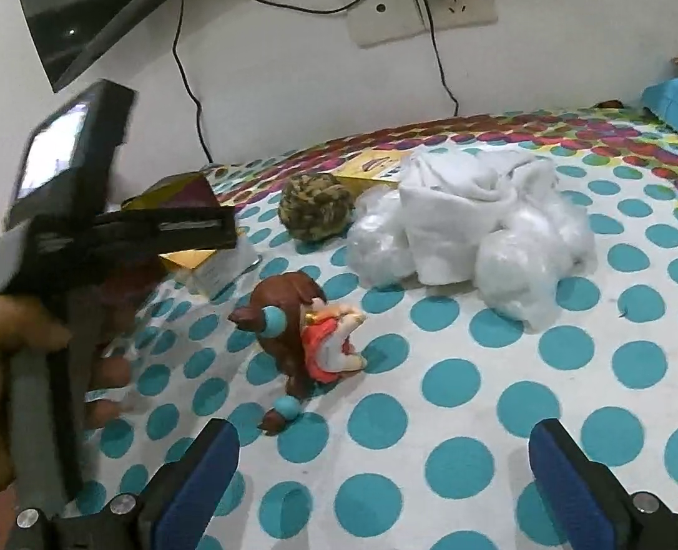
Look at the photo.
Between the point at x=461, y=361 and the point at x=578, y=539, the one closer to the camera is the point at x=578, y=539.
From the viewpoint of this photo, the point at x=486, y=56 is 380 mm away.
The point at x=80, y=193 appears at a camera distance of 144 mm.
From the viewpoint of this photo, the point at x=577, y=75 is 346 mm away.
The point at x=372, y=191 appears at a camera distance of 240 mm.
